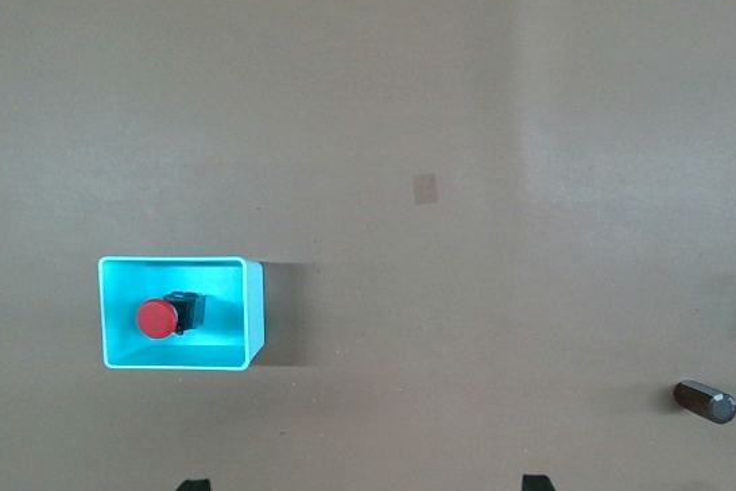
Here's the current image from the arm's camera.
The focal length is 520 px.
Q1. How much jaw opening does the red button require?
A1. 0.04 m or so.

Q2. Depth estimate for the red button, please.
A2. I'd estimate 0.49 m.

